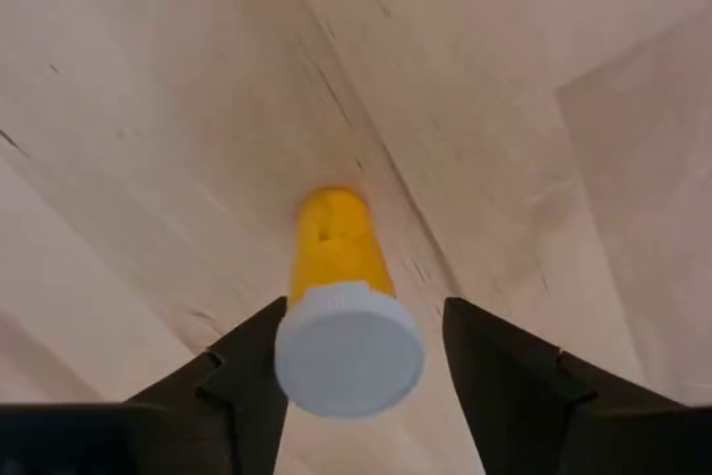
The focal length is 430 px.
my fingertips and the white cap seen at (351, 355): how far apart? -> 39 millimeters
